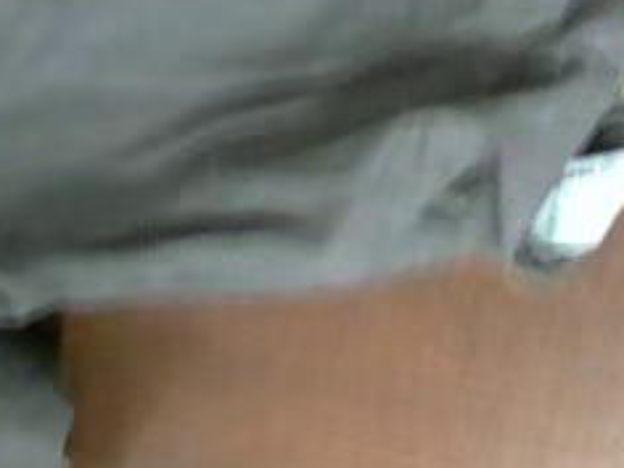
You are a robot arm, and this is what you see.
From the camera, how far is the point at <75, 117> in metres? 0.298
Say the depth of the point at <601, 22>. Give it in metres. 0.259
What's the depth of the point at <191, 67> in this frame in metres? 0.286
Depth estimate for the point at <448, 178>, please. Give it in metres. 0.272
